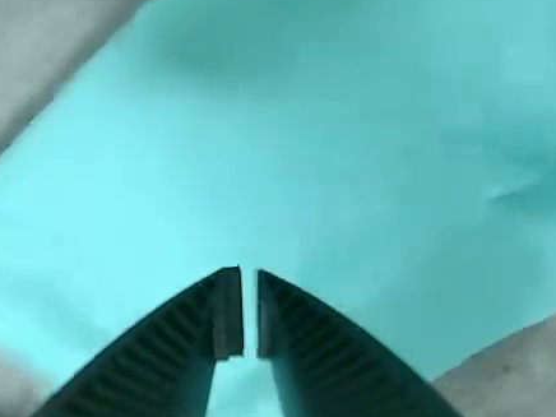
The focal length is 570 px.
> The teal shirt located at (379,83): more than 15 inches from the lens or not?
no
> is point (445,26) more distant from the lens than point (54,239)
no
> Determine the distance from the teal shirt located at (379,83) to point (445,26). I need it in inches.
around 0.9 inches
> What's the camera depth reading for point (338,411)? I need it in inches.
around 3.5 inches
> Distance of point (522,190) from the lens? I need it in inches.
around 6.9 inches
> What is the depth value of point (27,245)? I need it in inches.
around 7.2 inches
